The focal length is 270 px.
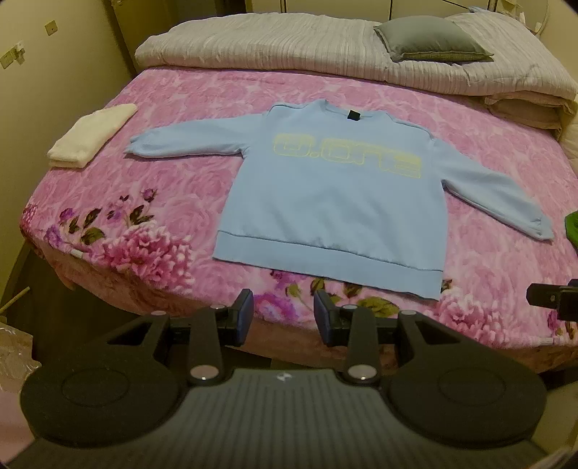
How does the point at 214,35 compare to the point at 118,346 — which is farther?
the point at 214,35

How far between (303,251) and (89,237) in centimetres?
50.1

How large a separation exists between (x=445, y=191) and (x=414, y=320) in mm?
587

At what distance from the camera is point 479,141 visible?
0.634m

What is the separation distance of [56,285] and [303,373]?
1.626 m

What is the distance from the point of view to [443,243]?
0.470 meters

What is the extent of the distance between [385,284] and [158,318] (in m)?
0.417

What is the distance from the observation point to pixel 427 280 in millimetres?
433

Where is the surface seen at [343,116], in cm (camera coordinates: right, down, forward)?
(17.1, -33.8, 69.6)

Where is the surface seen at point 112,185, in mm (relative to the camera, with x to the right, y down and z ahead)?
(-455, -137, 613)

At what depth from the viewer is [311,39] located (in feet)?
2.665

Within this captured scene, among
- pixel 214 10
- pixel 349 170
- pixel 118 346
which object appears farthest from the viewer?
pixel 214 10

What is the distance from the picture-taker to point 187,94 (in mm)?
828

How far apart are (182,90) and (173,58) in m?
0.266

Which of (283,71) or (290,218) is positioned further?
(283,71)

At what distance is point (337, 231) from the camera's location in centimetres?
49.8

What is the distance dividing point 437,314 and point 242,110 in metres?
0.733

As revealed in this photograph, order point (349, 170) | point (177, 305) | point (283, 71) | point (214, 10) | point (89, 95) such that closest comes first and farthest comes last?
point (177, 305), point (349, 170), point (283, 71), point (89, 95), point (214, 10)

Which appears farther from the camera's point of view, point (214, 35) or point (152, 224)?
point (214, 35)

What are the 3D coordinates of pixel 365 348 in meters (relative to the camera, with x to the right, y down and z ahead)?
(0.025, 0.034, 0.073)

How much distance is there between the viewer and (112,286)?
22.32 inches

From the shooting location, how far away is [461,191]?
1.737 feet

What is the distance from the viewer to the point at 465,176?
22.09 inches
